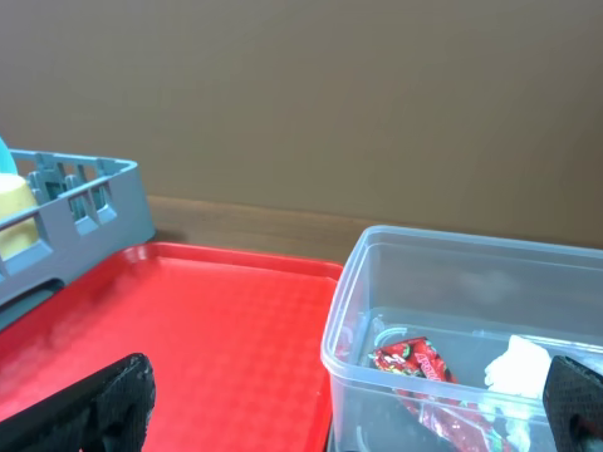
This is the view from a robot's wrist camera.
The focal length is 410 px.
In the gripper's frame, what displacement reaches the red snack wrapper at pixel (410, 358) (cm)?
5.0 cm right; 17.3 cm down; 19.3 cm forward

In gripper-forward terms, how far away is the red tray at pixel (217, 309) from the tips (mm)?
266 mm

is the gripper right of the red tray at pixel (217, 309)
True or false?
True

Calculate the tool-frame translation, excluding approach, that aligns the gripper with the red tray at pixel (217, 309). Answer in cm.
13.5 cm left; 17.8 cm down

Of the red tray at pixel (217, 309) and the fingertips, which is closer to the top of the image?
The red tray at pixel (217, 309)

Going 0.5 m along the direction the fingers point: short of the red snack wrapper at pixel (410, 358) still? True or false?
False

